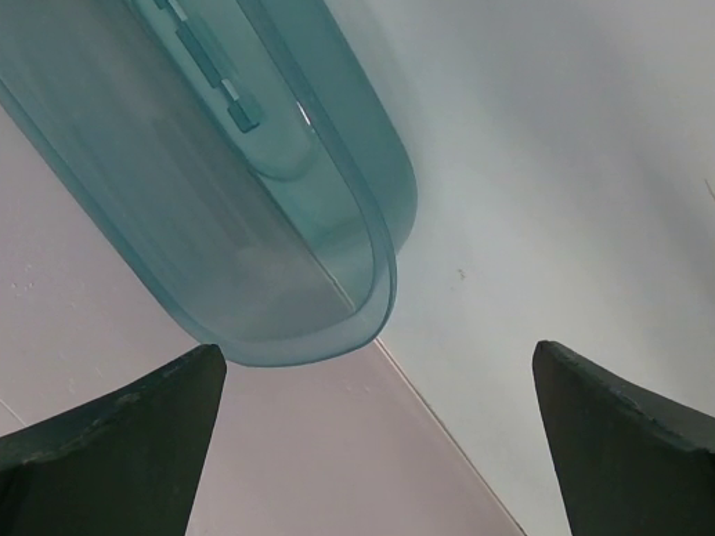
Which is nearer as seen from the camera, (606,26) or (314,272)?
(606,26)

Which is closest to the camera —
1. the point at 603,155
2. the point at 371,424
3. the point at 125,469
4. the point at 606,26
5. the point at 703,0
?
the point at 125,469

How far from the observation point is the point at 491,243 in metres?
0.292

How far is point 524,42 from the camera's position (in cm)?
22.5

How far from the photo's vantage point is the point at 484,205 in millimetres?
281

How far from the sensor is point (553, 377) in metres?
0.129

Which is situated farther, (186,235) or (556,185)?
(186,235)

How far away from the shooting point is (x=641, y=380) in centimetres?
28.1

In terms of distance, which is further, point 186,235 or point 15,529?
point 186,235

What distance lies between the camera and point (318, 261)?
1.297 feet

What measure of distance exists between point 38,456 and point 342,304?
0.318 metres

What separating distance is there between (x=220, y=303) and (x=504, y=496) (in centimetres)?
27.3

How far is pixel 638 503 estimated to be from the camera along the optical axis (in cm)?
8.6

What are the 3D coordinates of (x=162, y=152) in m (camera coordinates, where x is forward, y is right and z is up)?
(0.405, -0.143, 0.084)

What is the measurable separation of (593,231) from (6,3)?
41.4 cm

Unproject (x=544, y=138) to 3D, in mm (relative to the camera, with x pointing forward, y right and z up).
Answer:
(242, 85, 58)

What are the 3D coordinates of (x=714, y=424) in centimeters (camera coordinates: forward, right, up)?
(8.3, 5.7, -2.5)

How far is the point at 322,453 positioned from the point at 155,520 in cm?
35.7

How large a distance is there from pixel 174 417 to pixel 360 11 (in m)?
0.219

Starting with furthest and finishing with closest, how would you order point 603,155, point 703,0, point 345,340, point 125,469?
1. point 345,340
2. point 603,155
3. point 703,0
4. point 125,469

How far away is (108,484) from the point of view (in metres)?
0.087

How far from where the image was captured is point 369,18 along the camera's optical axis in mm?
262

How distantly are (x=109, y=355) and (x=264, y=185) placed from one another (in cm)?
15.9
